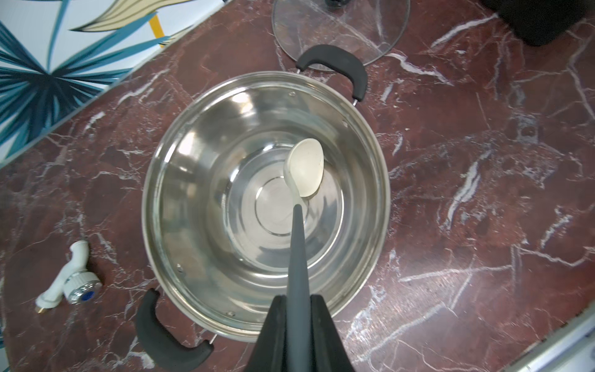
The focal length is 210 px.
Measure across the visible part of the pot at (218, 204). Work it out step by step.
Real span ≈ 25.7 cm
Edge pixels: (144, 238), (384, 162)
Span in pixels = √((384 − 144)² + (238 − 162)²) = 252 px
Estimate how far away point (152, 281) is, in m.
0.333
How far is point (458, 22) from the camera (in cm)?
35.0
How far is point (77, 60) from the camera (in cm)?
38.8
